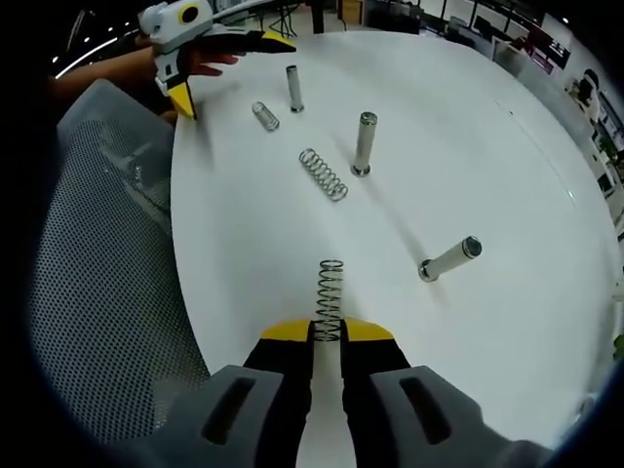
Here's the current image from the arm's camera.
Prompt: Estimate how far from the lens the surface at (238,318) is.
Response: about 12.8 centimetres

Prompt: Looking at this photo, what's the depth of the surface at (265,73)?
Response: about 27.3 centimetres

Prompt: I want to know how far the surface at (312,297) is from the surface at (265,73).
Response: about 36.0 centimetres

Prompt: The surface at (208,230) to the surface at (468,353), how far?
Response: about 23.1 centimetres

Prompt: Say the depth of the surface at (468,353).
Response: about 10.4 centimetres

